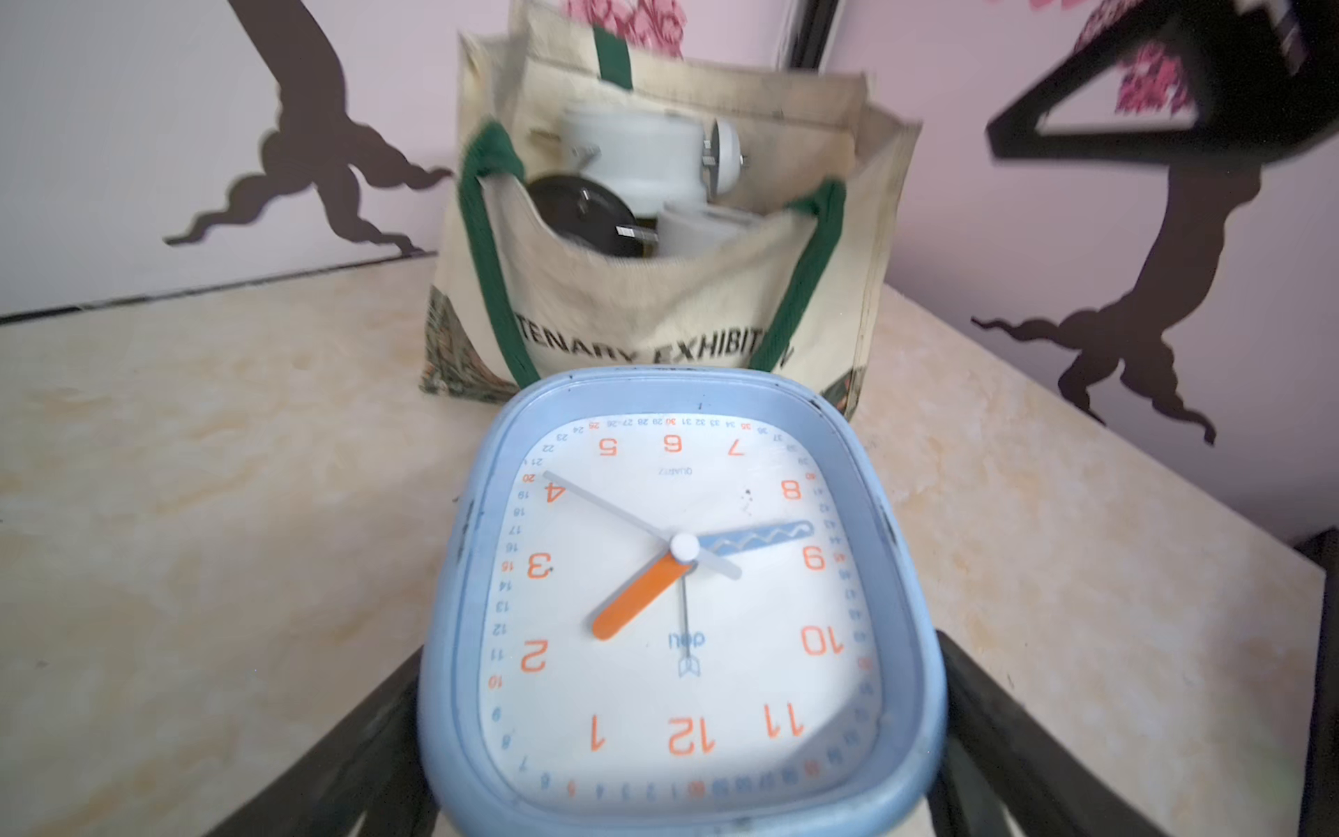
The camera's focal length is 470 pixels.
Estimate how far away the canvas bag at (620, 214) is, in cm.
24.3
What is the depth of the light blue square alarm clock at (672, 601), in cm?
8.7
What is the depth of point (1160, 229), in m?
0.48
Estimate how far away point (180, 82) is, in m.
0.36
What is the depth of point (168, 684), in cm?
21.4
